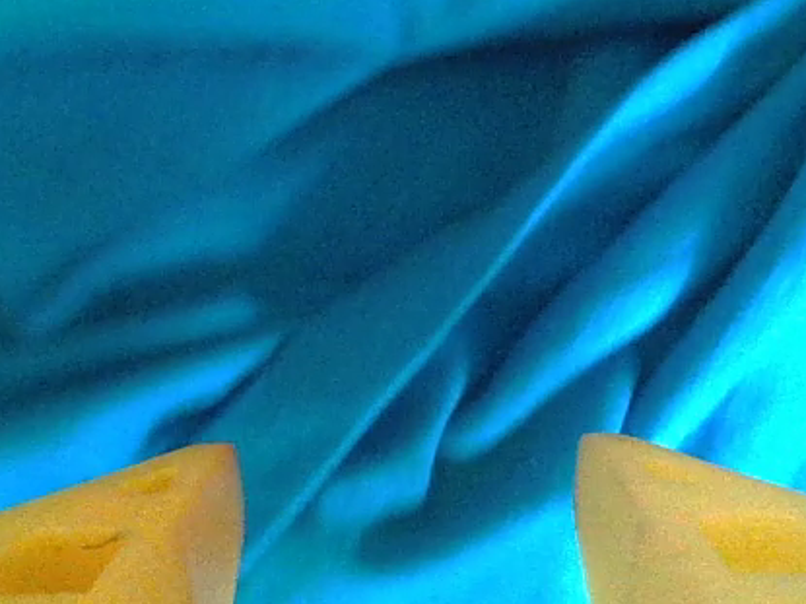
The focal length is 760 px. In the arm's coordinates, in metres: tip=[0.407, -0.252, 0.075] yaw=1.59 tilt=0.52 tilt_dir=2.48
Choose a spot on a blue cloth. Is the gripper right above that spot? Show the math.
Blue cloth: pixel (385, 113)
Where the gripper would land: (330, 388)
Offset right in the picture ≈ 0.014 m
Offset up in the picture ≈ 0.048 m
Picture right, in the arm's axes = (cos(yaw), sin(yaw)) = (cos(1.59), sin(1.59)) = (-0.019, 1.000)
Picture up, in the arm's axes = (-sin(yaw), cos(yaw)) = (-1.000, -0.019)
Move = offset right * picture right + offset up * picture up = 0.014 * (-0.019, 1.000) + 0.048 * (-1.000, -0.019) = (-0.048, 0.013) m
New position = tip + move = (0.407, -0.252) + (-0.048, 0.013) = (0.359, -0.239) m
Length of the move = sqrt((-0.048)^2 + 0.013^2) = 0.050 m
Lined up (within 0.02 m)? 0.050 >= 0.02, so no
